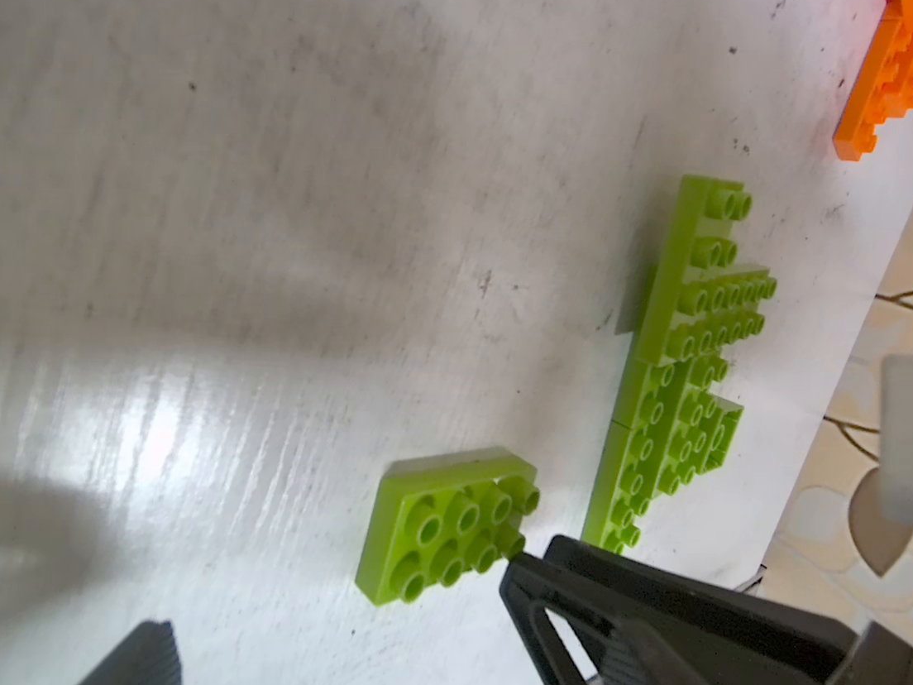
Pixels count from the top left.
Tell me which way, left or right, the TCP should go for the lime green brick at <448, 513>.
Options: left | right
right
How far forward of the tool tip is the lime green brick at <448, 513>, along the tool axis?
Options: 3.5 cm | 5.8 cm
5.8 cm
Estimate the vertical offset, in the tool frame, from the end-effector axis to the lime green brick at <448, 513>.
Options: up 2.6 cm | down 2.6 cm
down 2.6 cm
